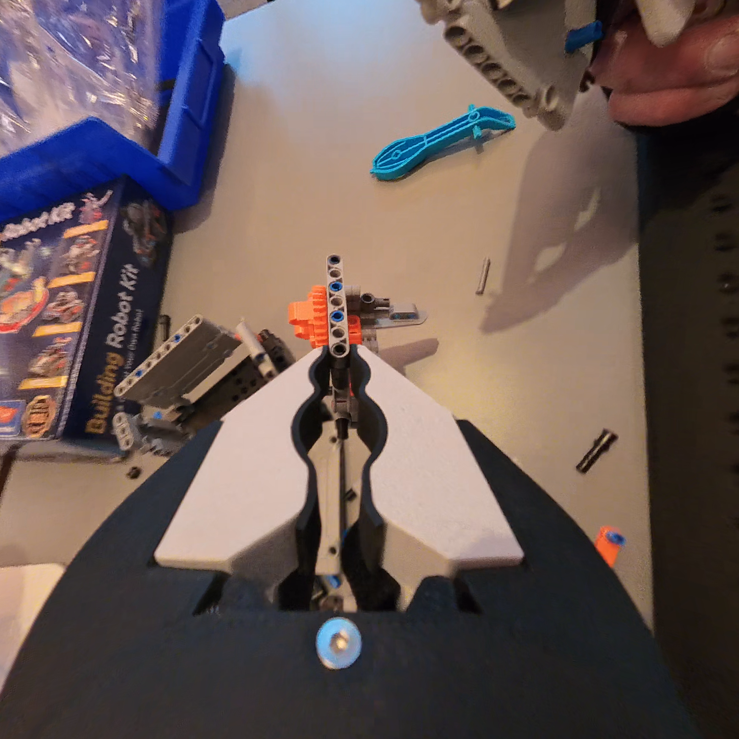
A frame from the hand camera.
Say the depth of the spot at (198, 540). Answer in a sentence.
The depth is 6.3 cm.
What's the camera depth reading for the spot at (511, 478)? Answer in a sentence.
It's roughly 8.0 cm from the lens.
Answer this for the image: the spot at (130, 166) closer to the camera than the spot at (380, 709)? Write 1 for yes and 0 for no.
0
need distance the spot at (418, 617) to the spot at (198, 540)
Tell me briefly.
Approximately 4.0 cm.
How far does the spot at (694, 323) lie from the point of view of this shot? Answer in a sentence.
The spot at (694, 323) sits about 18.2 cm away.
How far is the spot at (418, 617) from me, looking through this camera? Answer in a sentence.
That's 5.1 cm.
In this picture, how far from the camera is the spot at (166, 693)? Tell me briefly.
Close to 4.1 cm.
